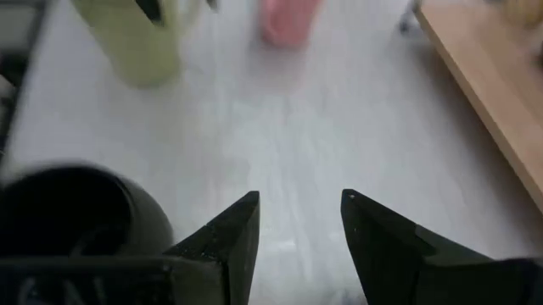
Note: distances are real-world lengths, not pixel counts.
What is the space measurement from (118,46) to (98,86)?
87 millimetres

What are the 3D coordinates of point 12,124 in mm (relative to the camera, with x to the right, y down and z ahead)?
(-277, -31, 287)

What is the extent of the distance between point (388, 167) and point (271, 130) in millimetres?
140

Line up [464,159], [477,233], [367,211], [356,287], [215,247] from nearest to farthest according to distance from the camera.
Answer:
[215,247]
[367,211]
[356,287]
[477,233]
[464,159]

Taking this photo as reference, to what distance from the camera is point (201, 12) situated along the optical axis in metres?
0.41

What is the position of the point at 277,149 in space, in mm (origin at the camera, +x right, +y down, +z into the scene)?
(4, -5, 309)

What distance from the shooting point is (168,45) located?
0.28 m

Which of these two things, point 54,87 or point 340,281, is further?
point 54,87

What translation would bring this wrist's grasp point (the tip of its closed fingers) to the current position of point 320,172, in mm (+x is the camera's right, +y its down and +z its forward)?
(41, 1, 192)

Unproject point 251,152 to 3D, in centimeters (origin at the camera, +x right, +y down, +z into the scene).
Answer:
(-2.4, -0.1, 30.4)

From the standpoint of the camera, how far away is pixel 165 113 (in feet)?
1.03

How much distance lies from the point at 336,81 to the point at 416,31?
18.9cm

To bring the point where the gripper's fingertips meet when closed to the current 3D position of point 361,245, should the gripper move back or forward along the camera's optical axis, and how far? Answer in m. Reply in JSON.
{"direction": "back", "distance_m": 0.023}

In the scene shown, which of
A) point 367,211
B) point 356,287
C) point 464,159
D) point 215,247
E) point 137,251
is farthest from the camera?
point 464,159

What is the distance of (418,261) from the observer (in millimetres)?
58

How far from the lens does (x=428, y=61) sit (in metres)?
0.41

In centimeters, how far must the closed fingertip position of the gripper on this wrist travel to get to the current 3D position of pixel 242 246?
4.1

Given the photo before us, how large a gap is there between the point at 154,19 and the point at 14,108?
9.33 inches

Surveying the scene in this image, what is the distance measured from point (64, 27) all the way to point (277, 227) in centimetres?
38.3

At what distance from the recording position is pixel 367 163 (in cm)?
31.4

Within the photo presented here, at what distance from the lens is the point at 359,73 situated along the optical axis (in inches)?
14.97

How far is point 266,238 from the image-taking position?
26.2 cm

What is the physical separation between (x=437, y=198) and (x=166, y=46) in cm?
33.6

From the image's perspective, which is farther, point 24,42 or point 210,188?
point 24,42

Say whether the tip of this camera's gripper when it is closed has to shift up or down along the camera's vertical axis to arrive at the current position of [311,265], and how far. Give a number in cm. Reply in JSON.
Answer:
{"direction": "down", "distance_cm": 8.5}

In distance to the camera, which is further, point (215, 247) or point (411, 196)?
point (411, 196)

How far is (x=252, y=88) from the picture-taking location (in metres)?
0.35
